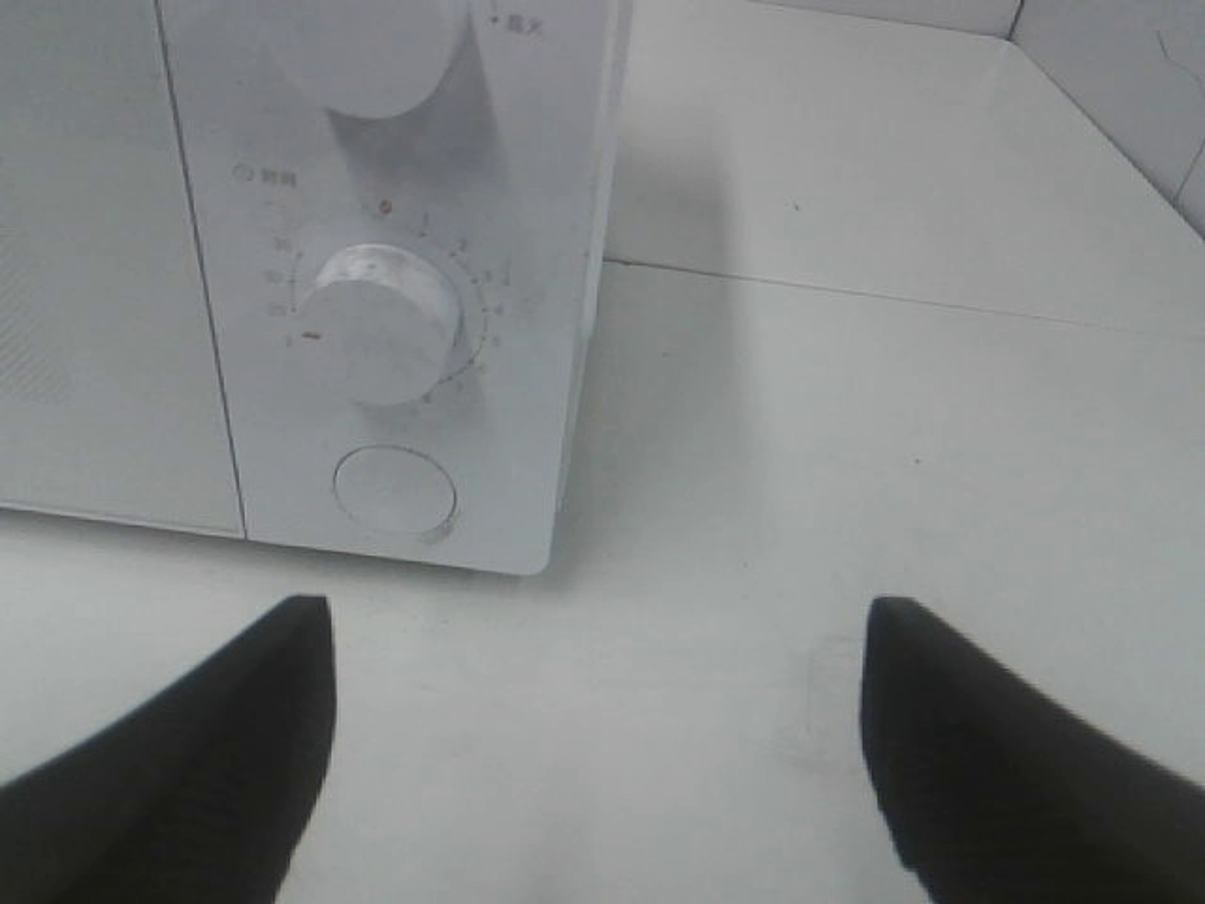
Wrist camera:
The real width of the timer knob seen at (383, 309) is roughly 1.4 inches.
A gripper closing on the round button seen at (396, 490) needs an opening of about 1.4 inches.
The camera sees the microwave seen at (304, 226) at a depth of 8.9 inches.
